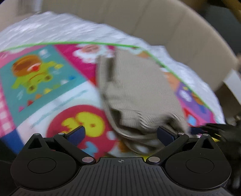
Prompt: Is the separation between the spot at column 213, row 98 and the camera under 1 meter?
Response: yep

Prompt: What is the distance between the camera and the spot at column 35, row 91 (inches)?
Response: 7.1 inches

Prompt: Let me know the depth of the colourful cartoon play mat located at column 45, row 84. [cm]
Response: 19.9 centimeters

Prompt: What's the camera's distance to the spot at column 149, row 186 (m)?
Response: 0.041 meters

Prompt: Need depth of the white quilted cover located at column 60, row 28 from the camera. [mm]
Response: 365 millimeters

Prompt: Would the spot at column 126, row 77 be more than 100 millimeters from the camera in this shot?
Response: yep

